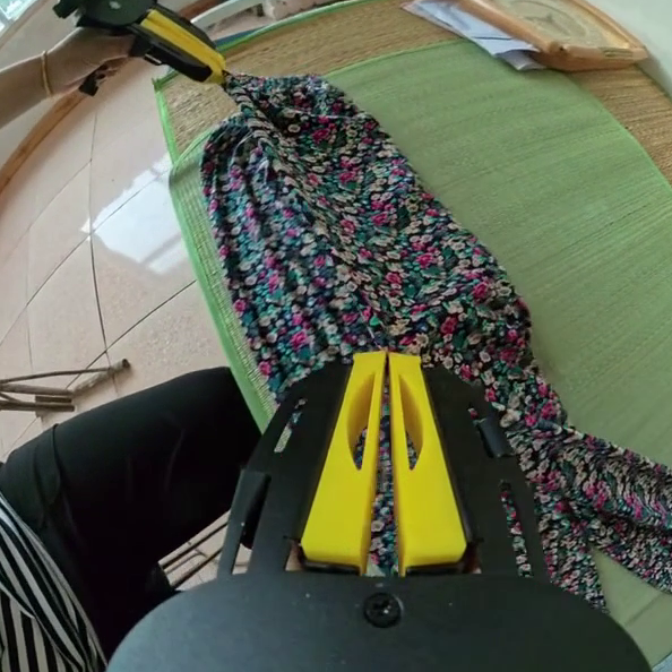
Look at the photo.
In camera coordinates, pixel (440, 235) has a depth of 27.2 centimeters.
Measured from the camera, pixel (571, 497) is 21.0 centimeters away.
From the lens, pixel (234, 251) is about 29.3 centimeters away.
The actual distance between pixel (571, 497) and pixel (440, 235) is close to 26.6 centimeters.
The direct distance between pixel (145, 465) and pixel (390, 199) works out to 34.7 centimeters.
A straight line from pixel (381, 190) to pixel (556, 509) would be 33.7 centimeters long.
The z-distance from the camera to pixel (145, 465) is 27.3 centimeters.
